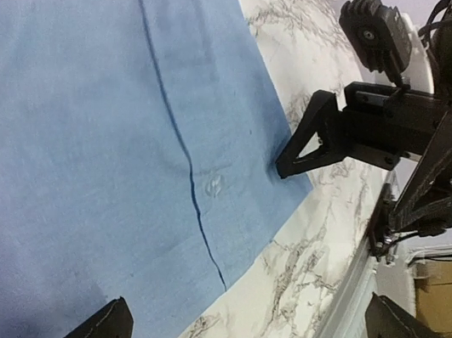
up/down move to align with the cloth at (x=128, y=127) (tool frame):
up: 48 mm
L/R of the button at (x=213, y=188) w.r.t. gripper:
left
forward gap from fingertips along the gripper's pointing direction to the cloth at (x=128, y=127):
77 mm
the cloth at (x=128, y=127) offset from gripper (L/R):
left: 64 mm
